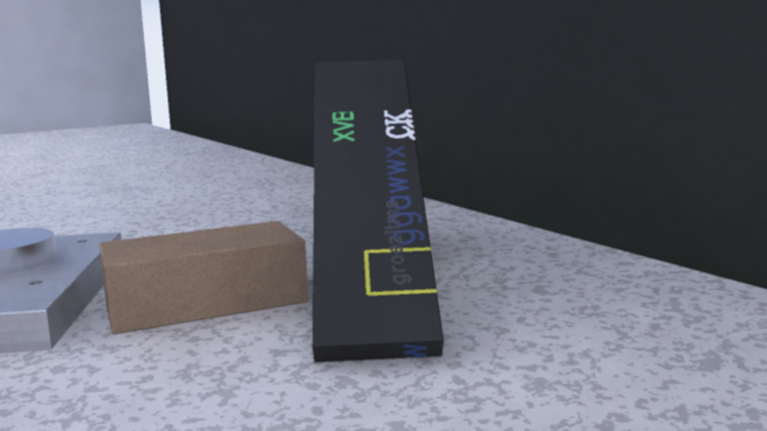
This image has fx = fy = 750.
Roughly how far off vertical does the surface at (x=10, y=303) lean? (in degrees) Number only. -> 90
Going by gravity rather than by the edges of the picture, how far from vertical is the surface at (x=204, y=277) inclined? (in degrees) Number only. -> 0
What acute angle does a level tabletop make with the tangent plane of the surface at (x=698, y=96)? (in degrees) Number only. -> 90
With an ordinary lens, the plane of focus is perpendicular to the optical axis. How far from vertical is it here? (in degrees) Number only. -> 13
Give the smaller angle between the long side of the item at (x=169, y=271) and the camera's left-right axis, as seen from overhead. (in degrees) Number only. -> 23
